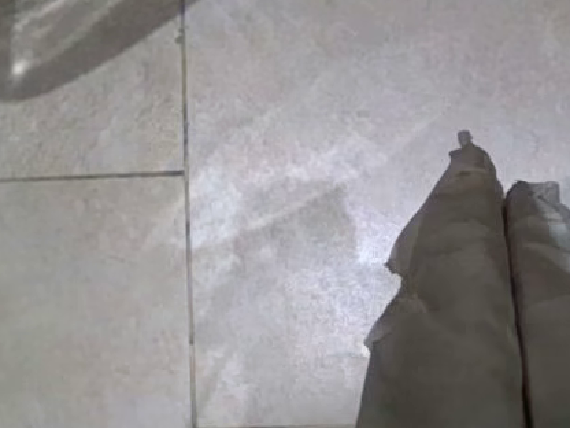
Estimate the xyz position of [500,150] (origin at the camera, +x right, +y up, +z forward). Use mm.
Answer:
(175, 52, 707)

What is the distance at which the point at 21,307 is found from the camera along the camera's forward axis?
75.5cm

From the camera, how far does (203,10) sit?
2.445 ft

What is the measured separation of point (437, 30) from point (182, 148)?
225 mm

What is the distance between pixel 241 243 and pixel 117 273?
0.104 metres

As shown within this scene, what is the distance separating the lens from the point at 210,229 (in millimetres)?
732

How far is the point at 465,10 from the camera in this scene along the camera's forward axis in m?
0.707

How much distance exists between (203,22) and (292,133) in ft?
0.381

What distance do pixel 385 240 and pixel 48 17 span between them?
329 millimetres

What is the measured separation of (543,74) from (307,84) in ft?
0.618

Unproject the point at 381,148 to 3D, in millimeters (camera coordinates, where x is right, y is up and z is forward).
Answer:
(79, 52, 711)

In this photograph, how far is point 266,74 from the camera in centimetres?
73.2

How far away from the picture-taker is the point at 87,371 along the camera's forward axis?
742 millimetres

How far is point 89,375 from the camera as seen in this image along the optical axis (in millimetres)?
742

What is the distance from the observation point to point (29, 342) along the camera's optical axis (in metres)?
0.752

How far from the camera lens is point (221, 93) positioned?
738 millimetres

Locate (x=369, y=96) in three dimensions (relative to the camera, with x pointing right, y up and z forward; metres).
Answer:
(0.069, 0.094, 0.716)
